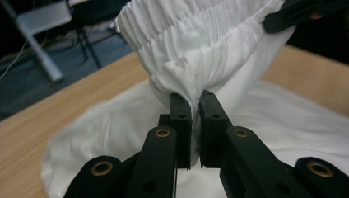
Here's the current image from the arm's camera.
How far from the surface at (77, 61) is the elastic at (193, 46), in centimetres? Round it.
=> 173
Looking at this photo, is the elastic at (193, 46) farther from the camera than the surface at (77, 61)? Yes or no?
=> No
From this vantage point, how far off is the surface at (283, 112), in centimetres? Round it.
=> 31
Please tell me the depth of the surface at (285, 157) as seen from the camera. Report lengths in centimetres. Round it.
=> 25
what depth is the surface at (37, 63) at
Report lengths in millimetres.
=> 1612
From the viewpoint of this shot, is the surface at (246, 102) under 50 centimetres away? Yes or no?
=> Yes
